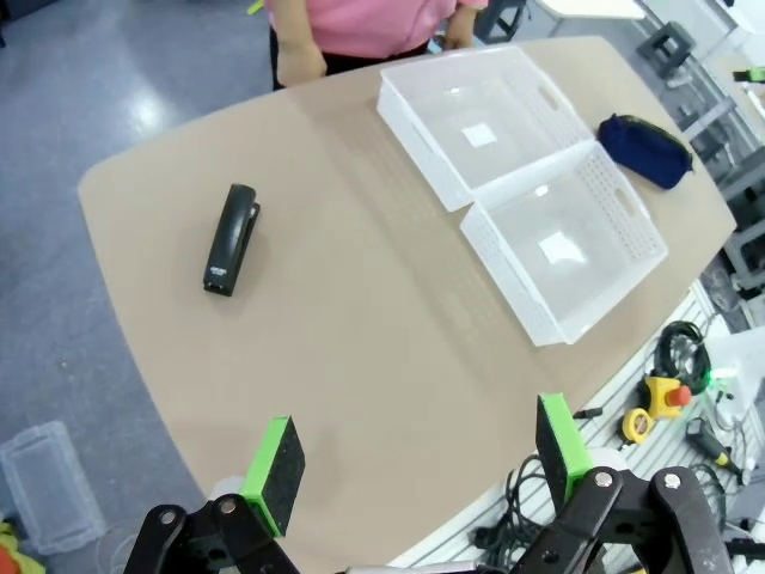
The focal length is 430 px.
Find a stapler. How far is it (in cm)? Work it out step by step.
Position in the image: (230, 237)
Edge pixels: (214, 292), (248, 187)
Apparent span = sqrt((248 - 214)**2 + (292 - 187)**2) = 110 px
True span ~ 12.0 cm
Distance from the camera = focal length * true span / apparent span = 430 * 12.0 / 110 = 46.9 cm
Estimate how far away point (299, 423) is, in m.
0.447
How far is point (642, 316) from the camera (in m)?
0.623
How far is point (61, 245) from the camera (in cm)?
124.2
